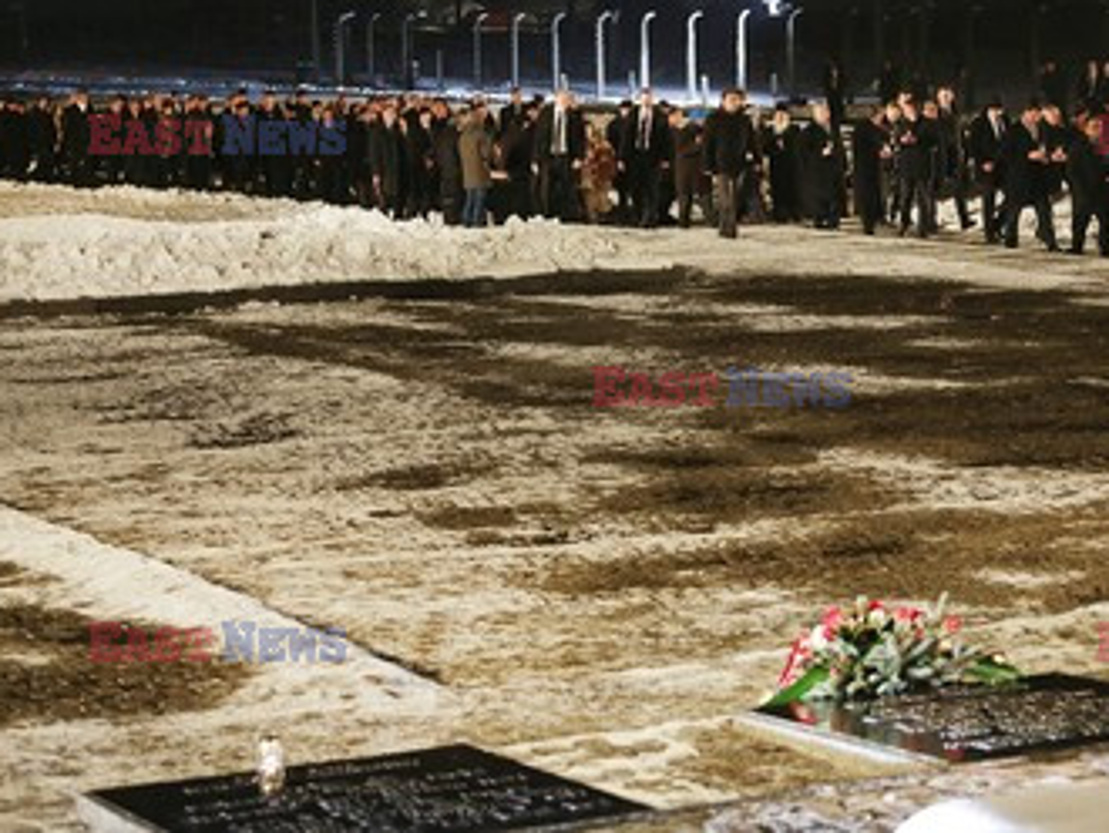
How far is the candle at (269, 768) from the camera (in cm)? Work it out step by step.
Opposite edges: (271, 734), (271, 795)
Real size: about 17.0 cm
Size in the image = 795 - 734 = 61 px
Focal length: about 2940 px
Depth = focal length * real size / size in the image = 2940 * 17.0 / 61 = 819.3 cm
